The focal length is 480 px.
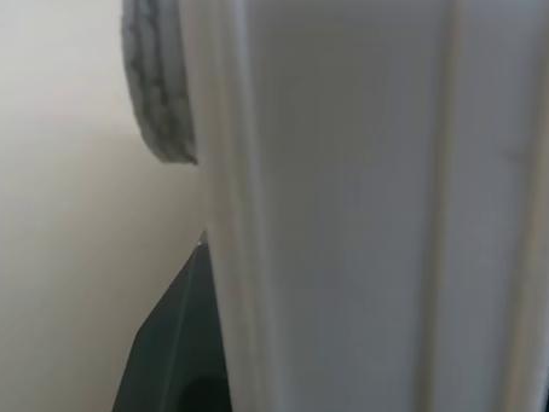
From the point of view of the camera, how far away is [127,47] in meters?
0.059

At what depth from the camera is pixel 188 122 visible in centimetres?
6.0

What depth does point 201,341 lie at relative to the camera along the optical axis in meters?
0.063

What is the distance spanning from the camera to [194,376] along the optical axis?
6.0cm

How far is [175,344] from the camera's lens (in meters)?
0.063
